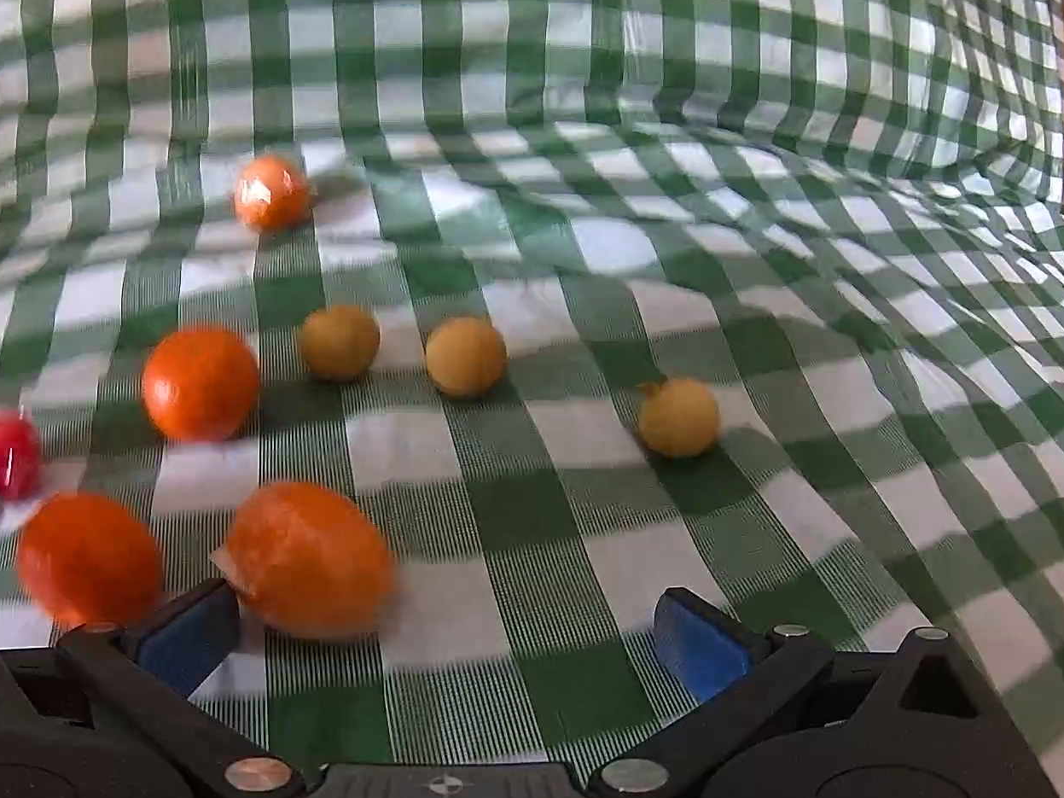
Query: Does a leftward nudge carry the plastic-wrapped orange fruit at pixel <87, 559> away from the centre or toward the centre of the image?
A: toward the centre
B: away from the centre
Result: B
Query: If the small tan fruit at pixel <338, 339> and the golden fruit at pixel <679, 416> exchange spots in this image, where does the small tan fruit at pixel <338, 339> sit relative to the golden fruit at pixel <679, 416>, right or left?
A: right
B: left
Result: A
Query: If you swept your eyes up from the bottom edge of the picture, which of the golden fruit at pixel <679, 416> or the plastic-wrapped orange fruit at pixel <87, 559> would you come to first?
A: the plastic-wrapped orange fruit
B: the golden fruit
Result: A
Query: An arrow in the image starts at the small tan fruit at pixel <338, 339> and ends at the plastic-wrapped orange fruit at pixel <87, 559>. Ignoring vertical movement, which way does it point, left or right?
A: left
B: right
Result: A
Query: If something moved straight from the lens to each object at the same pace, which trip, to the golden fruit at pixel <679, 416> or the plastic-wrapped orange fruit at pixel <87, 559>, would be slower?
A: the golden fruit
B: the plastic-wrapped orange fruit
Result: A
